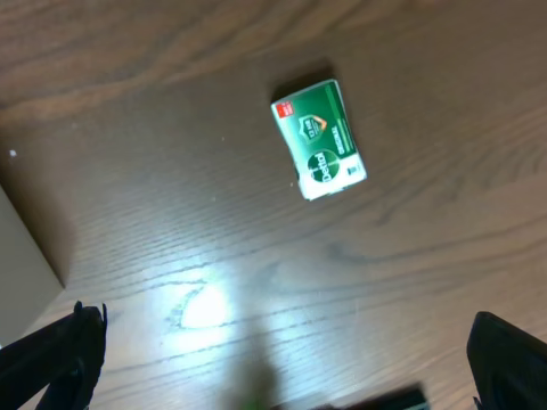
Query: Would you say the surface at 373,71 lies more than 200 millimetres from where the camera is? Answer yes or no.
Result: yes
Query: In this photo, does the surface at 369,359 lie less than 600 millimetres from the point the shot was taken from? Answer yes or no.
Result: yes
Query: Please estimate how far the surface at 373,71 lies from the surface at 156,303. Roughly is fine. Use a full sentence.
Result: The surface at 373,71 and the surface at 156,303 sit about 291 millimetres from each other.
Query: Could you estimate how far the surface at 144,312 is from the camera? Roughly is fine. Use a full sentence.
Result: The camera sees the surface at 144,312 at a depth of 358 millimetres.
